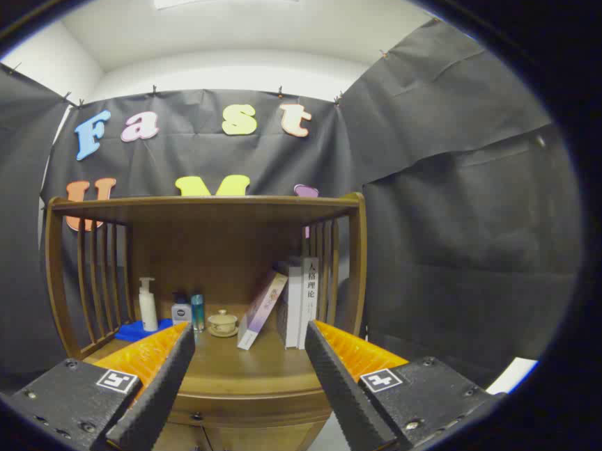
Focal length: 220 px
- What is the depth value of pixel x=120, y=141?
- approximately 31.5 inches
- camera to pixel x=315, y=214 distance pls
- approximately 17.2 inches
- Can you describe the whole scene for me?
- A wooden shelf with slatted sides holds a few bottles, a small lidded pot and some books. Dark fabric hangs behind and around it, with colourful cut-out letters attached at the back. Two gripper jaws with orange inner parts reach in from the bottom of the view.
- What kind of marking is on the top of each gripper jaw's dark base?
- A square black-and-white marker
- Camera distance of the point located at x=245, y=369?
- approximately 14.2 inches
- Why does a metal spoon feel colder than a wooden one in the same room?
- Metal conducts heat away from your hand faster than wood does.
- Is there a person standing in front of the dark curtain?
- No, there is nobody in view.
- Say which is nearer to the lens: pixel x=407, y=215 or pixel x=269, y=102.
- pixel x=407, y=215
